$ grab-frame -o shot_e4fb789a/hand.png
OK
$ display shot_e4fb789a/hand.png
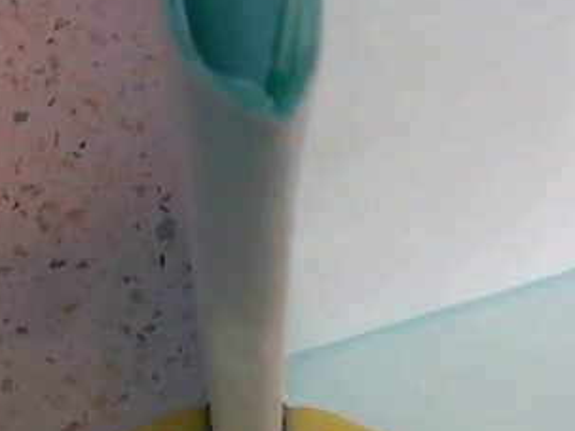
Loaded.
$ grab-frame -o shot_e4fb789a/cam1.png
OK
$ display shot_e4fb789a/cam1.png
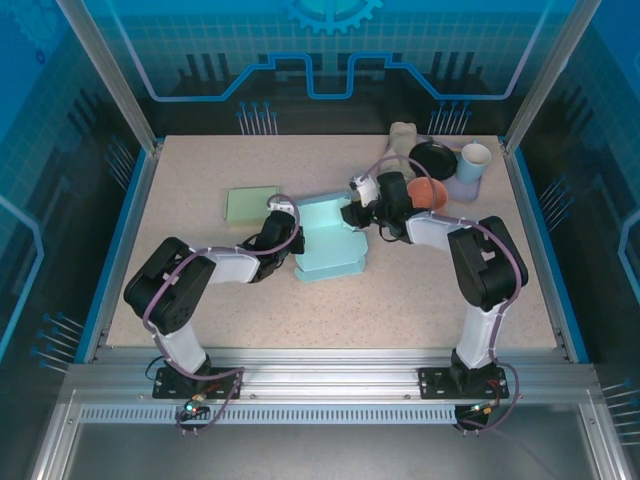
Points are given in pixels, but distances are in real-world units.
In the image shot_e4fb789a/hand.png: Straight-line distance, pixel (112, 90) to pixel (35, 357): 59 mm.
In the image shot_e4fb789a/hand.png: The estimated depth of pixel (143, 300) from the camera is 142 mm.
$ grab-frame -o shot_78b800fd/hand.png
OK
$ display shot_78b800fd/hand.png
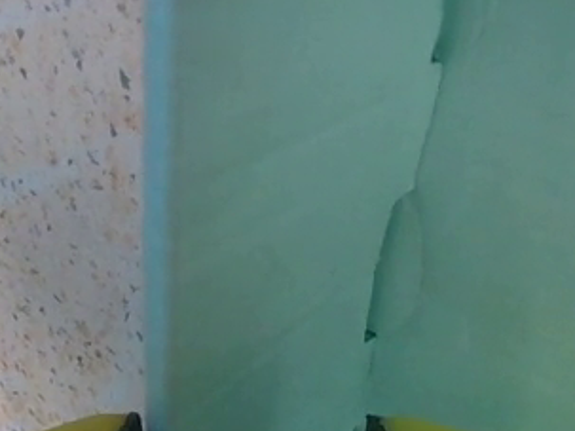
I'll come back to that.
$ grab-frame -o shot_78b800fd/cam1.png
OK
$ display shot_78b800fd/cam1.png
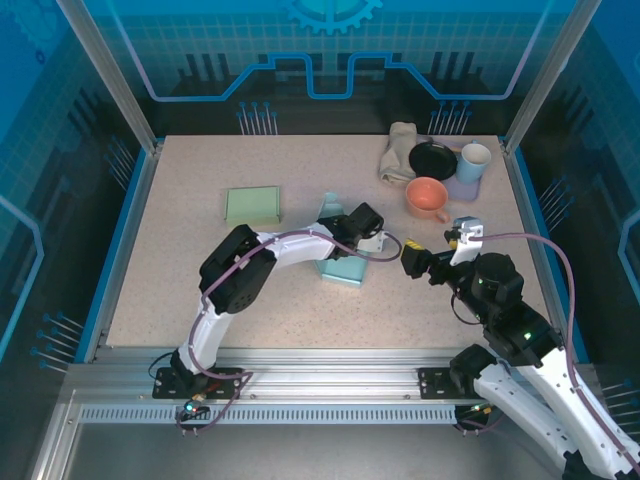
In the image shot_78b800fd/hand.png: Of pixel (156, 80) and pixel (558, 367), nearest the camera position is pixel (156, 80).
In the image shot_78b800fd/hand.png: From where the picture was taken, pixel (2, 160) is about 168 mm away.
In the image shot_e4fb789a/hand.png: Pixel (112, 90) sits 158 mm from the camera.
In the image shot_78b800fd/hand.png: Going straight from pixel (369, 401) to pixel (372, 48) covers 63 mm.
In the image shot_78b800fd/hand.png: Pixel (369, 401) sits 122 mm from the camera.
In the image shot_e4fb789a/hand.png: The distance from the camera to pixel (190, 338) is 142 mm.
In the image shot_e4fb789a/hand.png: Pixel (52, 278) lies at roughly 140 mm from the camera.
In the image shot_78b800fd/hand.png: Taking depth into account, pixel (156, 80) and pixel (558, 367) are 65 mm apart.
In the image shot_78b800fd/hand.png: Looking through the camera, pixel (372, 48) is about 82 mm away.
